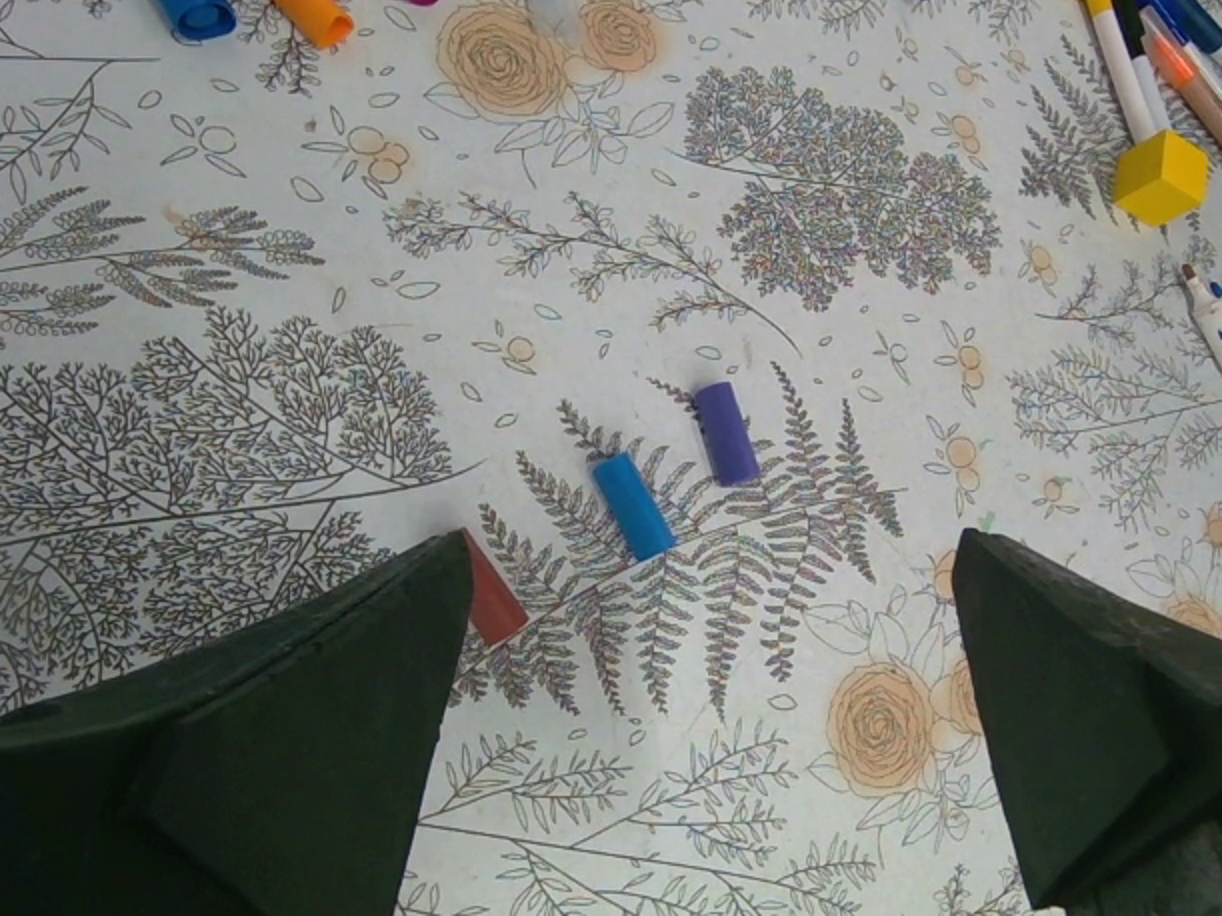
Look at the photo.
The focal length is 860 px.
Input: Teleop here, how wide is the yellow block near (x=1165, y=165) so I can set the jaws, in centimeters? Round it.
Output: ~4 cm
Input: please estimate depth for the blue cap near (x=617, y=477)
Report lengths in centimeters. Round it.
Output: ~24 cm
